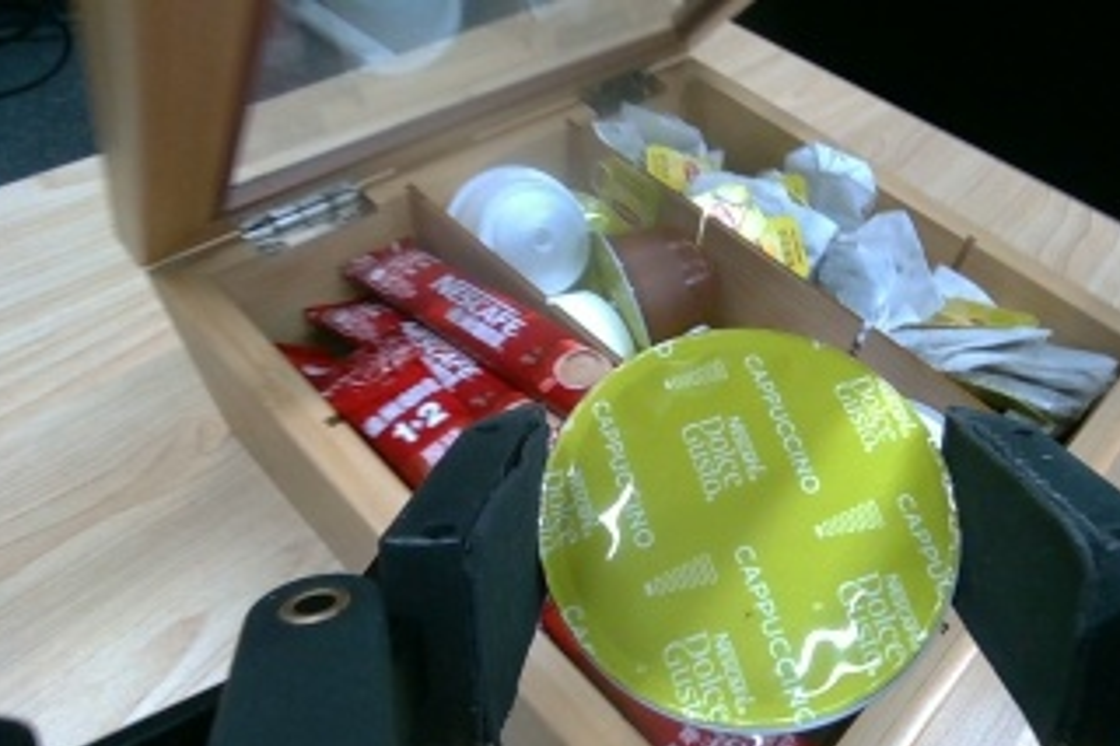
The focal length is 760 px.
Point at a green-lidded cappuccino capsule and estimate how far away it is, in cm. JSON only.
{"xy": [747, 516], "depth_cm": 8.5}
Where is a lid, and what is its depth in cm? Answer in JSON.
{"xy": [306, 75], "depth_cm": 18.2}
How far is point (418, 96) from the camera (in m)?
0.234
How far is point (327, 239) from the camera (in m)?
0.237
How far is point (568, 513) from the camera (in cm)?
8.7
